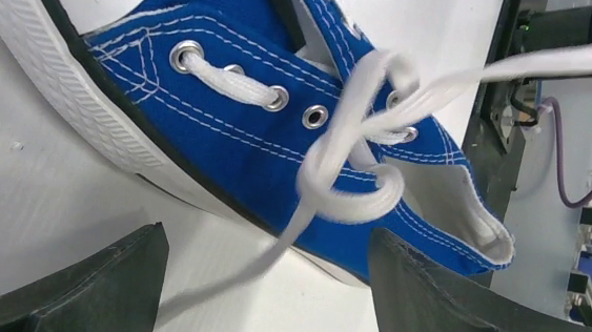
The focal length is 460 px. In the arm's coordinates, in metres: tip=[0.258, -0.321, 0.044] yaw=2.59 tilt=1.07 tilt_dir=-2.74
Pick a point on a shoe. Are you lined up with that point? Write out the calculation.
Shoe: at (194, 78)
Going straight down, the gripper lands at: (221, 223)
Gap right in the picture ≈ -0.027 m
Gap up in the picture ≈ 0.048 m
Picture right, in the arm's axes = (cos(yaw), sin(yaw)) = (cos(2.59), sin(2.59)) = (-0.852, 0.524)
Picture up, in the arm's axes = (-sin(yaw), cos(yaw)) = (-0.524, -0.852)
Move = gap right × picture right + gap up × picture up = -0.027 × (-0.852, 0.524) + 0.048 × (-0.524, -0.852) = (-0.002, -0.055) m
Goal = tip + move = (0.258, -0.321) + (-0.002, -0.055) = (0.256, -0.376) m
Length of the move = √((-0.002)² + (-0.055)²) = 0.055 m
Lined up (within 0.02 m)? 0.055 ≥ 0.02, so no
